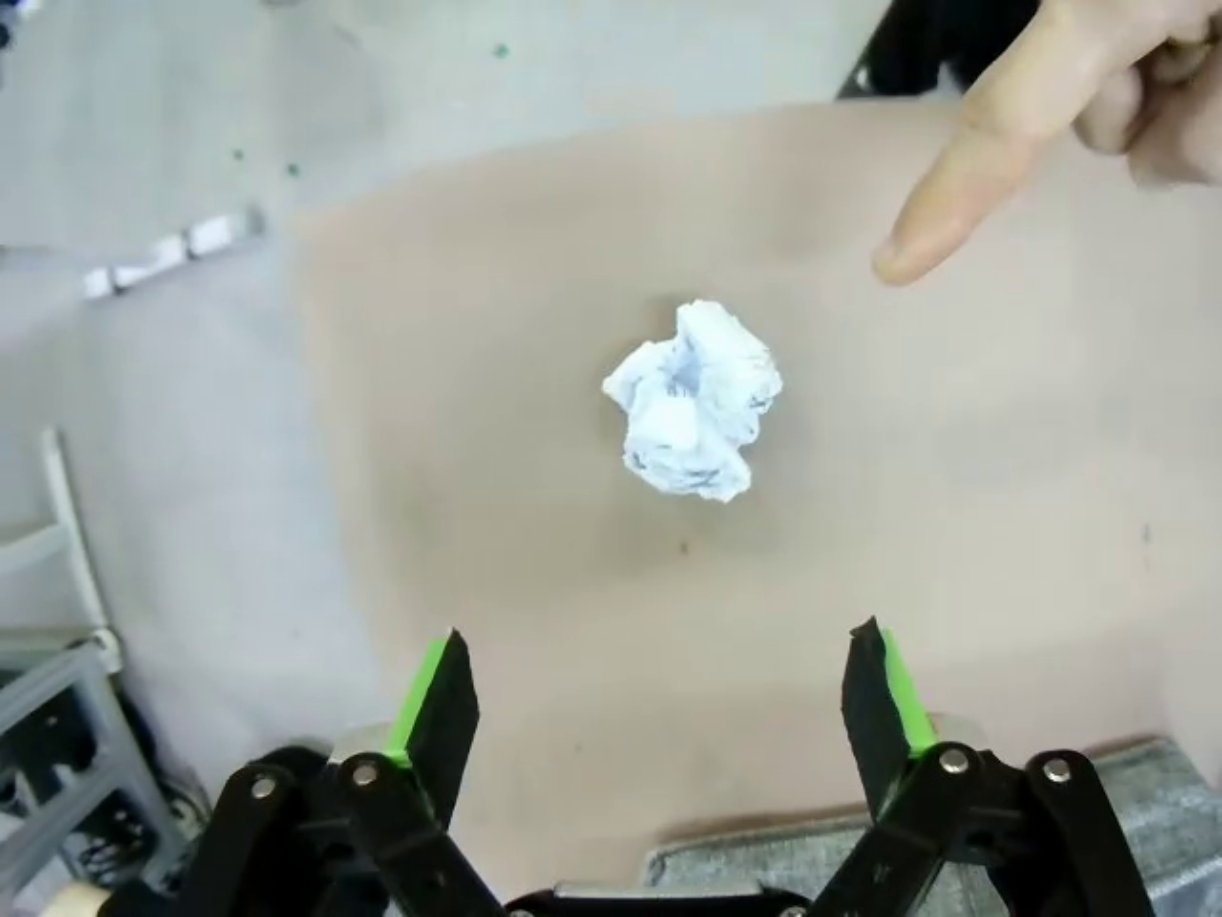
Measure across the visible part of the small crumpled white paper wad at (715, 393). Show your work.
True size ≈ 5.4 cm
Edge pixels: (634, 474), (764, 345)
Size in pixels = sqrt((764 - 634)^2 + (474 - 345)^2) = 183 px
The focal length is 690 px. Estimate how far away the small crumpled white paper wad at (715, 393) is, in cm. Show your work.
Distance = focal length * true size / size in pixels = 690 * 5.4 / 183 = 20.4 cm
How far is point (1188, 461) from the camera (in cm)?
21.0
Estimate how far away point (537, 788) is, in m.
0.27
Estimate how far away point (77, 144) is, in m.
1.09
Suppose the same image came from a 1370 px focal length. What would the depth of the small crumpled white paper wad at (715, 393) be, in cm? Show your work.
Distance = focal length * true size / size in pixels = 1370 * 5.4 / 183 = 40.4 cm
